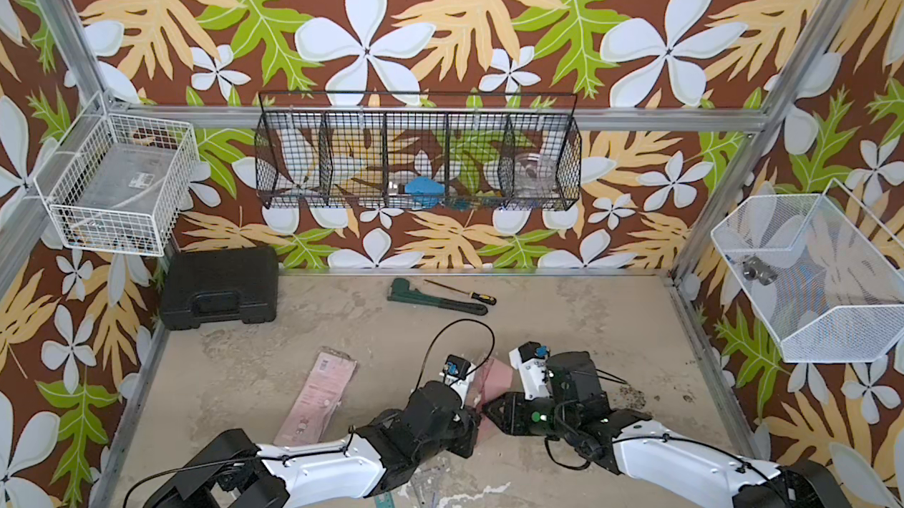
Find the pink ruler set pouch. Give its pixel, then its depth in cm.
(311, 413), 98.5 cm
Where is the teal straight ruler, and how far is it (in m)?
(386, 506), 0.889 m
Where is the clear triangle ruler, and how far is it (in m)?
(427, 485), 0.910 m
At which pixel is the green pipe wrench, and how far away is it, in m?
(402, 290), 1.179 m
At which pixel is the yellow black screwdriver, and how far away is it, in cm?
(489, 300), 116.1 cm
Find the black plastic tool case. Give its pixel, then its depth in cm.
(232, 285), 118.8 cm
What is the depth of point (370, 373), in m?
1.058
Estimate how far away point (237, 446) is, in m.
0.498
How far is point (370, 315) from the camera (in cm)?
115.8
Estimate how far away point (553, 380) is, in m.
0.732
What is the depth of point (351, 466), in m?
0.601
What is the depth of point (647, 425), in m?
0.643
